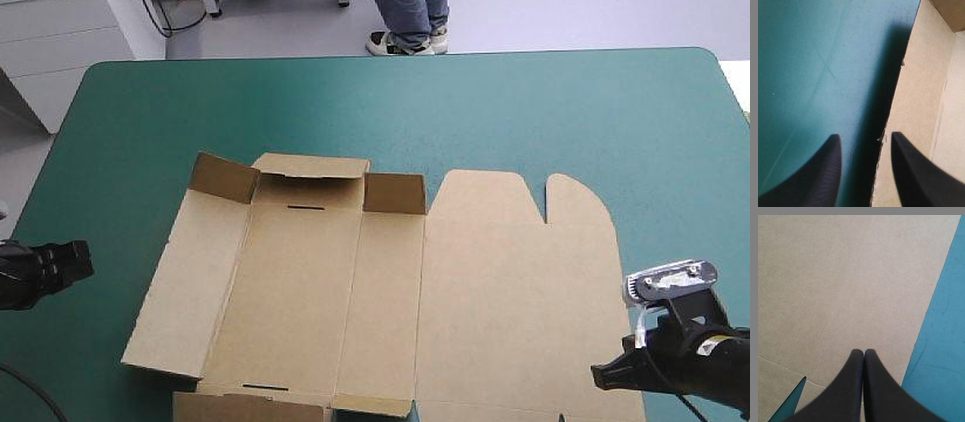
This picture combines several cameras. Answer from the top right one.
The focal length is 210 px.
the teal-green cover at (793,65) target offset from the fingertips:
left 7.6 cm / up 1.9 cm / forward 12.3 cm
